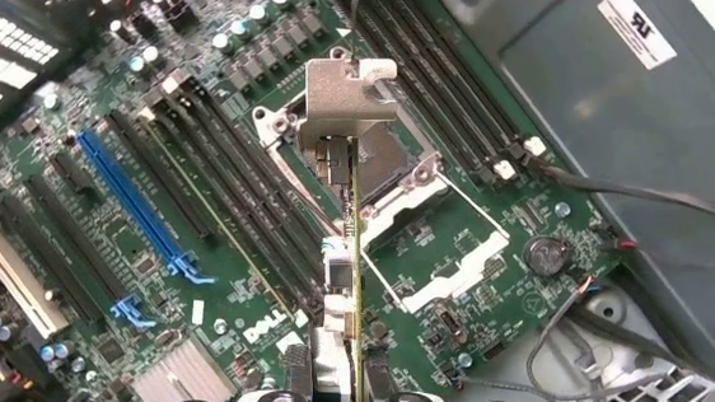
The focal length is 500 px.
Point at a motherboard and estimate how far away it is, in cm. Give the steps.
Location: (143, 227)
Endpoints: (62, 383), (480, 55)
Apparent size = √((480 - 62)² + (383 - 55)²) = 531 px
Physical size ≈ 30.9 cm
Depth = focal length × physical size / apparent size = 500 × 30.9 / 531 = 29.1 cm
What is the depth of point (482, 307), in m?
0.284
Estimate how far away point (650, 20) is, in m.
0.165
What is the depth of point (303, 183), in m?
0.285
